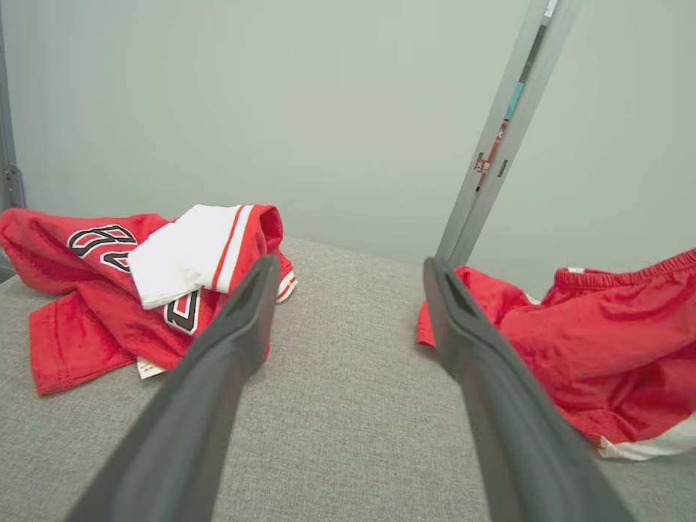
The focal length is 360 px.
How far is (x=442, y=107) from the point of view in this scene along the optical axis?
26.91 inches

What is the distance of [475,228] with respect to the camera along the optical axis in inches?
31.09

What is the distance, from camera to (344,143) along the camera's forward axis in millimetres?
721

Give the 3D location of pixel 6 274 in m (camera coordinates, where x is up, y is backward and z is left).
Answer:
(-0.031, -0.748, 0.742)

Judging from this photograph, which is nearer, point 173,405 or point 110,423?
point 173,405

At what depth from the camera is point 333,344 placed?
314 millimetres

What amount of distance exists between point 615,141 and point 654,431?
24.44 inches

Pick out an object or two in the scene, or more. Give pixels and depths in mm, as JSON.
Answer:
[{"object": "jersey", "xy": [147, 290], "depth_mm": 238}, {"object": "lifted shorts", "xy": [644, 350], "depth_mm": 279}]

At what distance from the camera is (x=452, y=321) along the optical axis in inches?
3.30

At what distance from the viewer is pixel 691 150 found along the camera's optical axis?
69.2 cm

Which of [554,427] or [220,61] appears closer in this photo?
[554,427]

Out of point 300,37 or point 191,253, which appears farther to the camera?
point 300,37

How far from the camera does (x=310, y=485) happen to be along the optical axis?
213mm

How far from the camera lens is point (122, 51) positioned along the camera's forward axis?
0.662 m

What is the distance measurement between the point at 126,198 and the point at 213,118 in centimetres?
28.7

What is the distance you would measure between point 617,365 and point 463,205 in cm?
52.5

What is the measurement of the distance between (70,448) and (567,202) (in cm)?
85.7

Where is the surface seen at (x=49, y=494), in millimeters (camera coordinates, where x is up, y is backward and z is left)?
(-120, -178, 153)
